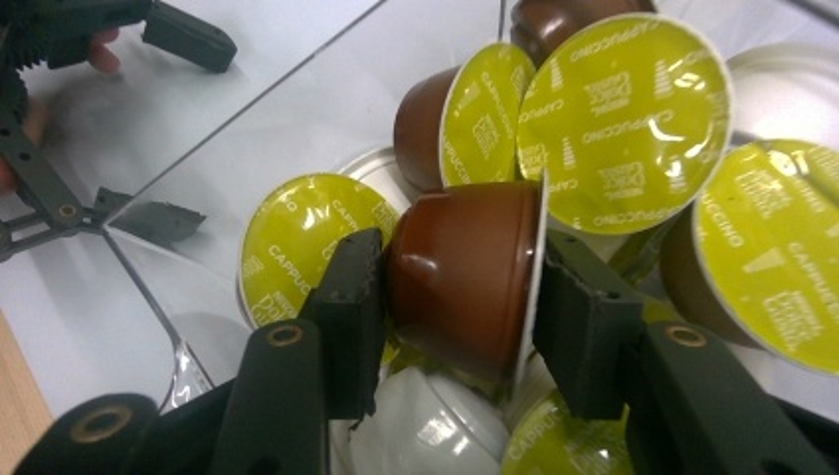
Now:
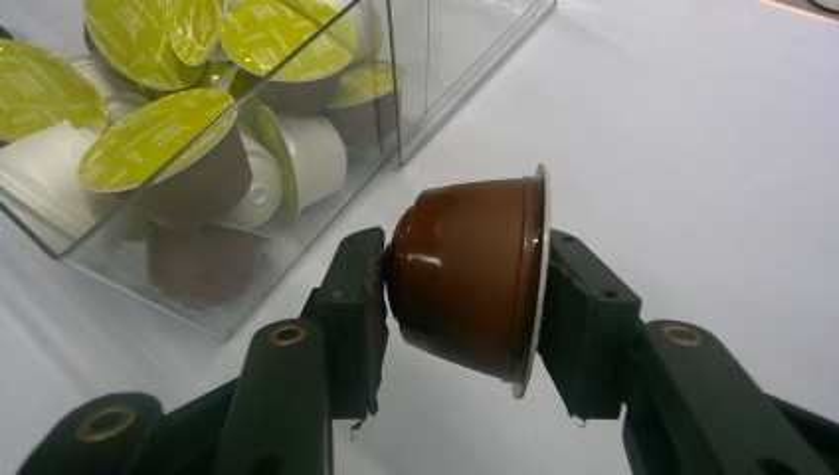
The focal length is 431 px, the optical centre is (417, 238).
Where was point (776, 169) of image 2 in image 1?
out of view
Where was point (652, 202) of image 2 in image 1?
out of view
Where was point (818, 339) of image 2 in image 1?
out of view
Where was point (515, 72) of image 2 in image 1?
out of view
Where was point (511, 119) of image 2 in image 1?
out of view
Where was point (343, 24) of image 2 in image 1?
out of view
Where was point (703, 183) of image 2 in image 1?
out of view
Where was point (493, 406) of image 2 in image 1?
out of view
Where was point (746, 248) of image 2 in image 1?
out of view
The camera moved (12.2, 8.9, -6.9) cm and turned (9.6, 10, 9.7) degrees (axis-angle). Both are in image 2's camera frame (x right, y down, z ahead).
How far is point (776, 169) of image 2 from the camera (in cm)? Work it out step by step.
In image 1: out of view, so can't triangulate
Estimated depth ≈ 24.0 cm
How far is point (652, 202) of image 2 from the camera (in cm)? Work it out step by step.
In image 1: out of view, so can't triangulate
Estimated depth ≈ 22.9 cm
